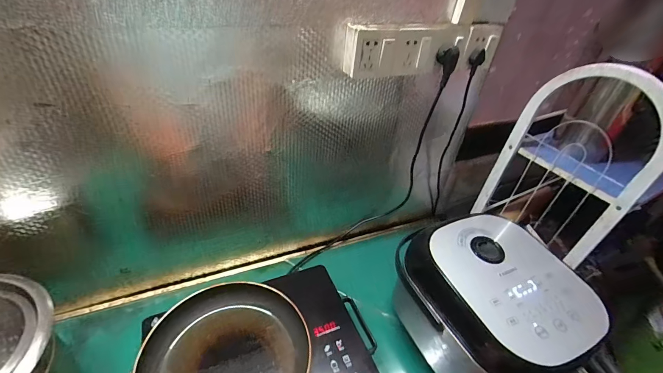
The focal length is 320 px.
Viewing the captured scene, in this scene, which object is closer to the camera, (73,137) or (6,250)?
(73,137)

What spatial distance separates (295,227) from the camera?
0.86 metres

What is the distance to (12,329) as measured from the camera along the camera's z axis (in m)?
0.45

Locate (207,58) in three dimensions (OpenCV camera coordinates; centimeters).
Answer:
(-20.3, -20.9, 52.8)

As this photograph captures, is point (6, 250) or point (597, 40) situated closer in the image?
point (6, 250)

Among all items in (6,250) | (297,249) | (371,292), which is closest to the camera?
(6,250)

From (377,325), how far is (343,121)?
0.50m

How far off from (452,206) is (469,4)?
695mm

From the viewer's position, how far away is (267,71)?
583 millimetres

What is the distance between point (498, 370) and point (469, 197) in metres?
0.66

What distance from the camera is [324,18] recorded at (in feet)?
1.86

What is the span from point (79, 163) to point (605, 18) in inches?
54.53

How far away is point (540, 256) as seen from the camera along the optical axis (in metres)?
0.63

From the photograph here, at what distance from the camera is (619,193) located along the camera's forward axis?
0.70 meters

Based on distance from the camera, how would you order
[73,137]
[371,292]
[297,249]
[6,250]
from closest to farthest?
[73,137]
[6,250]
[371,292]
[297,249]

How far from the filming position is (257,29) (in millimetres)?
532

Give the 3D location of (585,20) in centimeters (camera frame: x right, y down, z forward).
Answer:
(80.9, -53.1, 102.8)

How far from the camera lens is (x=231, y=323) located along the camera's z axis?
2.115 feet

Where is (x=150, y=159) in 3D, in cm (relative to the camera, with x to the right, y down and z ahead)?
(-33.6, -5.0, 60.0)

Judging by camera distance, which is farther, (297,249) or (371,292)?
(297,249)

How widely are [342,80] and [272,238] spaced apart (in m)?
0.45

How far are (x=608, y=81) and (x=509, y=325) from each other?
25.36 inches

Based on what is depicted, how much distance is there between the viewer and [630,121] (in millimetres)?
788
